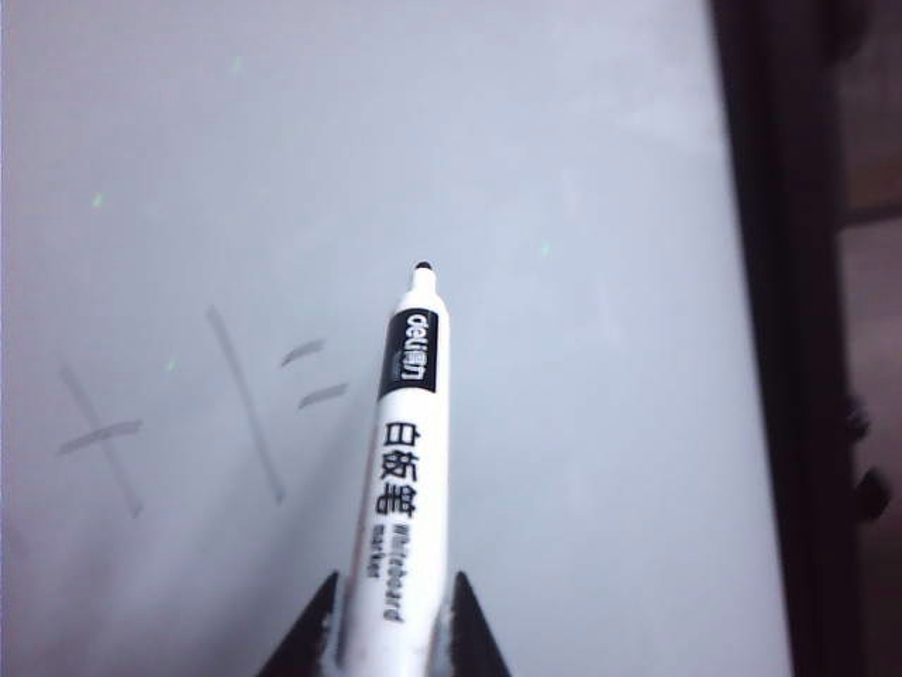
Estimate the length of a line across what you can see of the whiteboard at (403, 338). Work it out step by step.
True size ~ 39.4 cm
Edges: (10, 338), (749, 338)
Apparent size = 749 - 10 = 739 px
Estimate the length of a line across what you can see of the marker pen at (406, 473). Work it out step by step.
True size ~ 1.3 cm
Edges: (371, 468), (448, 479)
Apparent size = sqrt((448 - 371)**2 + (479 - 468)**2) = 78 px
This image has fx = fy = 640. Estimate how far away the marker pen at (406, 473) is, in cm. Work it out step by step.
Distance from the camera = focal length * true size / apparent size = 640 * 1.3 / 78 = 10.7 cm
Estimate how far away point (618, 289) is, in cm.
31.2
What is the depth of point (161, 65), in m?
0.286
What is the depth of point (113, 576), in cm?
42.7
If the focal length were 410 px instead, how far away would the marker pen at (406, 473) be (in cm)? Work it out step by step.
Distance from the camera = focal length * true size / apparent size = 410 * 1.3 / 78 = 6.8 cm
